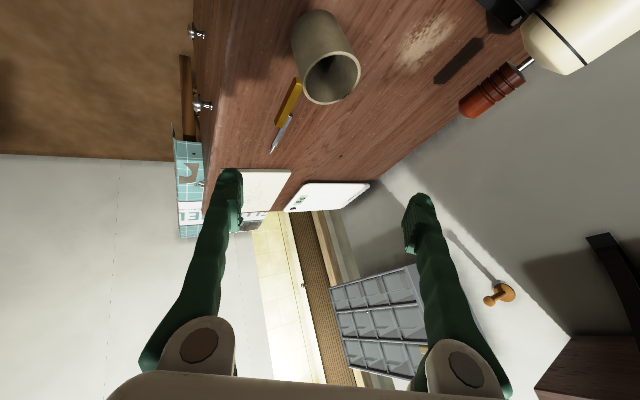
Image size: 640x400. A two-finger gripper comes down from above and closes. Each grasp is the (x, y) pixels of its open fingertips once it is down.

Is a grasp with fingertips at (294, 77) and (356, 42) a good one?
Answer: Yes

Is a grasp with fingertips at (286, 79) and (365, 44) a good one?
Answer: Yes

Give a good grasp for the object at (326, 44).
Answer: [[290, 78], [360, 40]]

